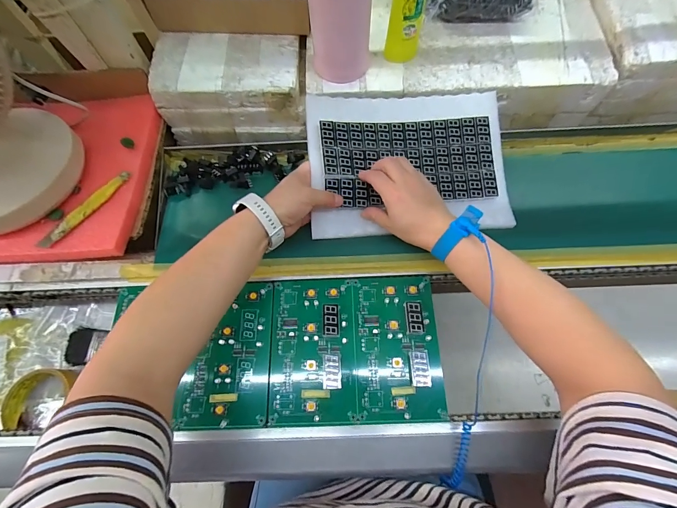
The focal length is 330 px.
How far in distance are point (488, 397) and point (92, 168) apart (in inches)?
26.14

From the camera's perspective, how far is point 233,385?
384 millimetres

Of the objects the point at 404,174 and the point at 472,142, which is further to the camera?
the point at 472,142

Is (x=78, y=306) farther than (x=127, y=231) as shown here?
Yes

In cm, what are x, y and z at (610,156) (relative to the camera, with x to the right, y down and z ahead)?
(40.6, -14.6, 48.9)

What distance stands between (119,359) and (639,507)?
37.6 cm

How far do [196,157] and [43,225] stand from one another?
209 mm

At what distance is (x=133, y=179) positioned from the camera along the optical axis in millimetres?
446

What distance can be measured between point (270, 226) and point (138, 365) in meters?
0.185

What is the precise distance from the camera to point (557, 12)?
0.510 meters

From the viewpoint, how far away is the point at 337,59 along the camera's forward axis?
44.7cm

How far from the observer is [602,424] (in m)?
0.252

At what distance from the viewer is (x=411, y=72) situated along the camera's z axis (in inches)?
18.84

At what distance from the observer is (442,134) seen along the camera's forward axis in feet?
1.485

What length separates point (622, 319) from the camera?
522mm

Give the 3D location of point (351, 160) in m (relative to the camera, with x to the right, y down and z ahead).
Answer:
(0.017, -0.125, 0.437)

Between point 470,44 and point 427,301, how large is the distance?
39.5 cm

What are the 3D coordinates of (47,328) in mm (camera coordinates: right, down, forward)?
(-431, 111, 485)

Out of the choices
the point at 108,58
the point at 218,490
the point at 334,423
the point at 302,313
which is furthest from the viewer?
the point at 218,490

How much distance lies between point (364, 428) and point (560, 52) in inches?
23.10

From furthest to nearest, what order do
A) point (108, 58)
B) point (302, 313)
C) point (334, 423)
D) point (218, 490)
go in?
point (218, 490), point (108, 58), point (302, 313), point (334, 423)

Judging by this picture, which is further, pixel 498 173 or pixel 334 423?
pixel 498 173

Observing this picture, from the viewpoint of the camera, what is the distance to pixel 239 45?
1.636 ft
